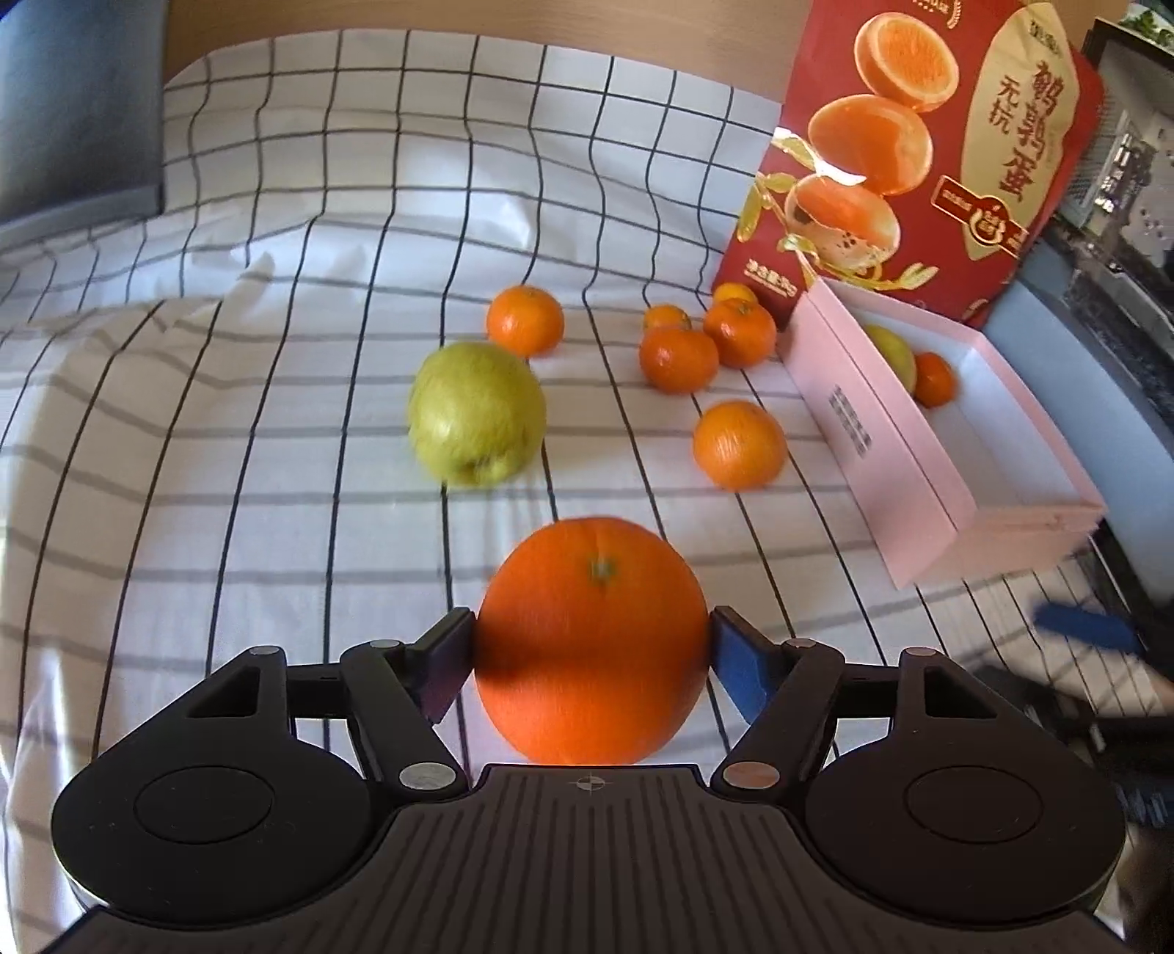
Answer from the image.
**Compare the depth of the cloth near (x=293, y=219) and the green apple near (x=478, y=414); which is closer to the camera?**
the green apple

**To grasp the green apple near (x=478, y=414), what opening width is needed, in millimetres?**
55 mm

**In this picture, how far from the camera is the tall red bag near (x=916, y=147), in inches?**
10.6 in

